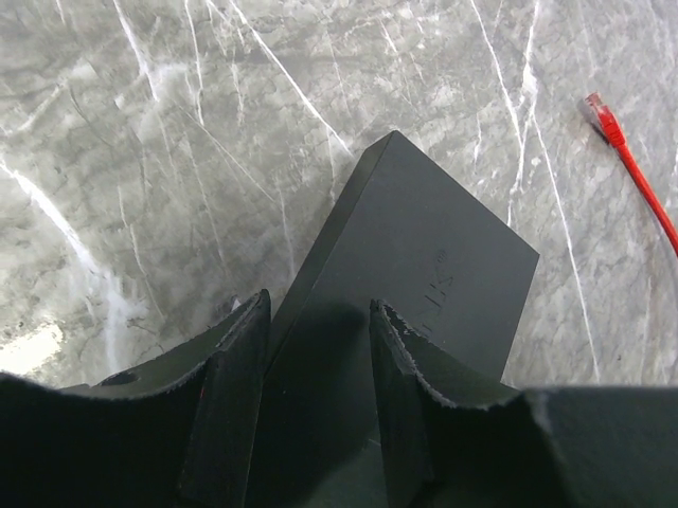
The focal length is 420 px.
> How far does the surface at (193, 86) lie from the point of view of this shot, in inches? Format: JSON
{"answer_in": 6.4}
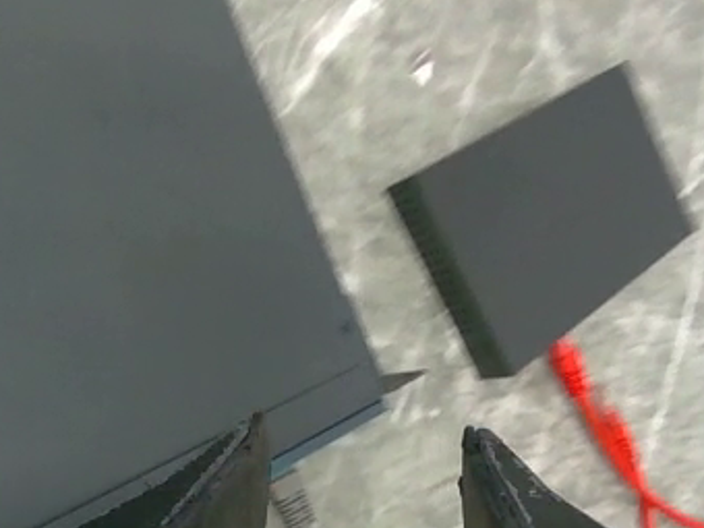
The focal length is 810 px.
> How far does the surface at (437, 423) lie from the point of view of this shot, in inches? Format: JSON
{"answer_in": 14.3}
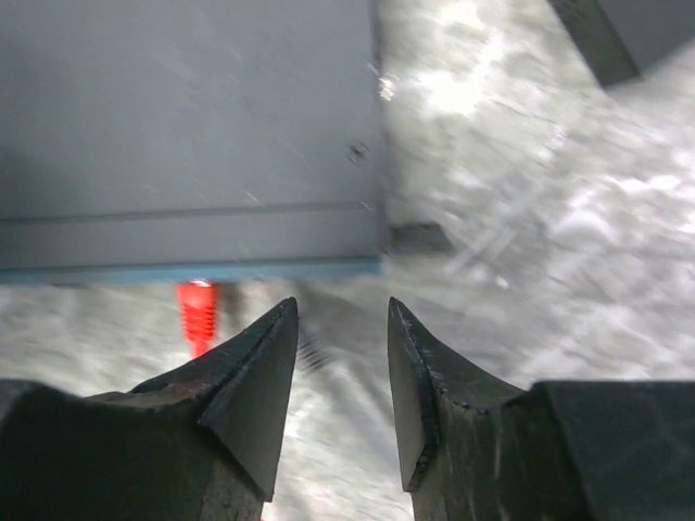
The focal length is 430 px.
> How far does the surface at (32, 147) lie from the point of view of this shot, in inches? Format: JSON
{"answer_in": 4.9}
